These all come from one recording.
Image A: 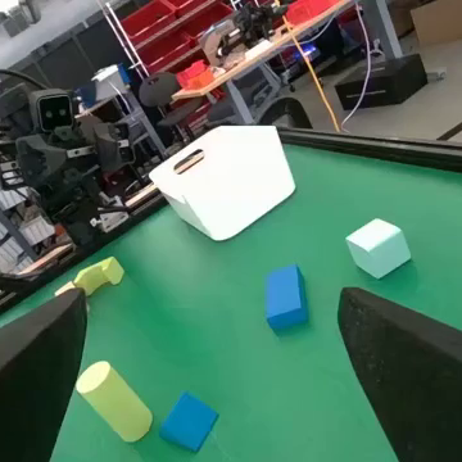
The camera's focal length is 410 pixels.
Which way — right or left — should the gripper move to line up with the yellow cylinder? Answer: Left.
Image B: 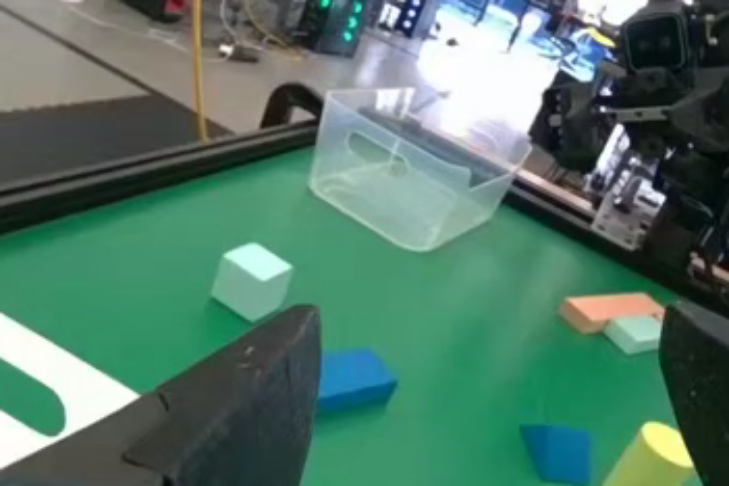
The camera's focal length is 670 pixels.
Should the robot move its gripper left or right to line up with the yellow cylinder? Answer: Right.
